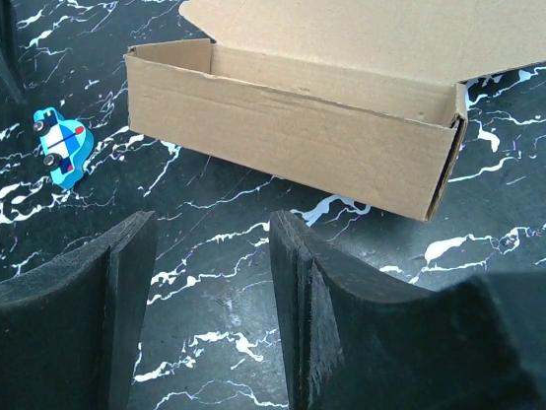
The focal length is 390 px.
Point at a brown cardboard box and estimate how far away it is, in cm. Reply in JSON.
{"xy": [325, 87], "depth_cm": 27.2}
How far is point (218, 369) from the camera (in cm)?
25.4
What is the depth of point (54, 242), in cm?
32.5
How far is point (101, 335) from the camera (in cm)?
9.2
